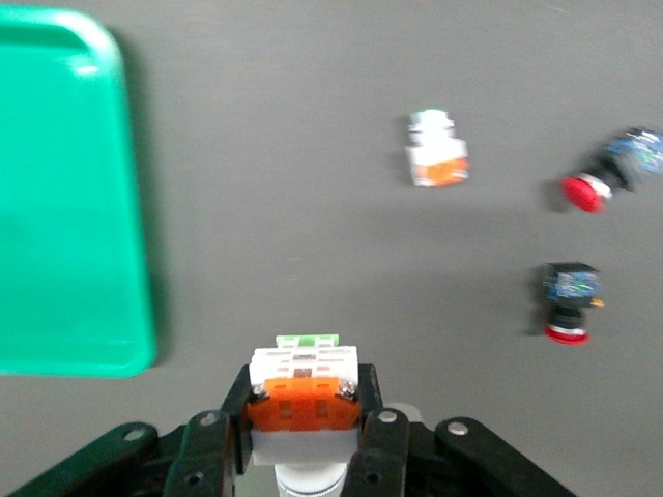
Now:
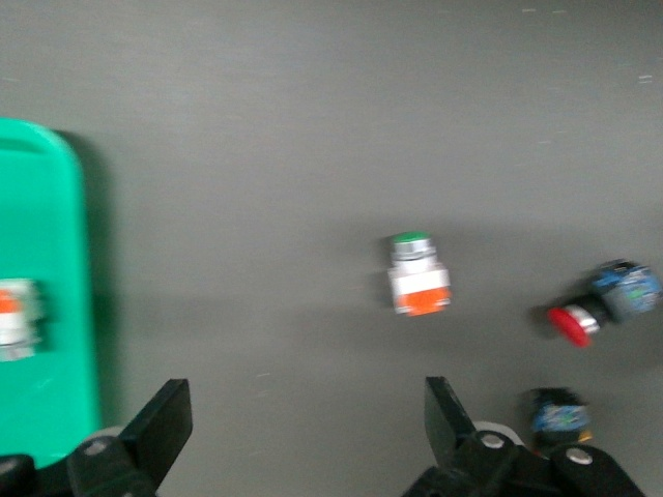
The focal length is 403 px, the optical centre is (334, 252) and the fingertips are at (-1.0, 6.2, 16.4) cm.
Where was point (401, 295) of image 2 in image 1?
[419, 166]
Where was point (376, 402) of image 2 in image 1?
[398, 281]
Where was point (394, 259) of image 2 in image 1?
[411, 131]
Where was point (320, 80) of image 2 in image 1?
out of view
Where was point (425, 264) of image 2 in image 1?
[443, 136]
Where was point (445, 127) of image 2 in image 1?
out of view
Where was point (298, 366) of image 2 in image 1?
[325, 248]
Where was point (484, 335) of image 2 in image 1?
[500, 210]
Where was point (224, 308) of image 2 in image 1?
[256, 194]
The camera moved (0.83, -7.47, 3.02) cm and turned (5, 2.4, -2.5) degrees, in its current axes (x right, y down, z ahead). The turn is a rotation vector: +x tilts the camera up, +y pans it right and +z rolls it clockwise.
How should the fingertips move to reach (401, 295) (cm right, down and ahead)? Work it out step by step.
In image 1: (419, 166)
Lens distortion: small
Corrected for the turn = (419, 166) rotated by (-5, -2.4, 2.5) degrees = (403, 206)
Parallax in y = 206 - 295 = -89 px
Pixels from centre = 206 - 252 = -46 px
Depth = (focal length * move down - pixels from centre * move ahead) / parallax = (403 * (-7.47) - (-46) * 3.02) / (-89) = (-3010.41 - (-138.92)) / (-89) = -2871.49 / (-89) = 32.3 cm
Right of the camera = (x - centre x) * depth / focal length = (401 - 334) * 32.3 / 403 = 5.4 cm
Down from the camera = (y - centre y) * depth / focal length = (295 - 252) * 32.3 / 403 = 3.4 cm
From the fingertips = (right, down, depth) - fingertips = (5.4, 3.4, 32.3) - (-1.0, 6.2, 16.4) = (6.4, -2.8, 15.9) cm
Would the fingertips close on that exact spot? no
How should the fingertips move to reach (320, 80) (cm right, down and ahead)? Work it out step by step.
In image 1: out of view, so can't triangulate
Depth by eye ~ 30.2 cm
Right of the camera = (x - centre x) * depth / focal length = (320 - 334) * 30.2 / 403 = -1.0 cm
Down from the camera = (y - centre y) * depth / focal length = (80 - 252) * 30.2 / 403 = -12.9 cm
From the fingertips = (right, down, depth) - fingertips = (-1.0, -12.9, 30.2) - (-1.0, 6.2, 16.4) = (0.0, -19.1, 13.8) cm
Would the fingertips close on that exact spot? no
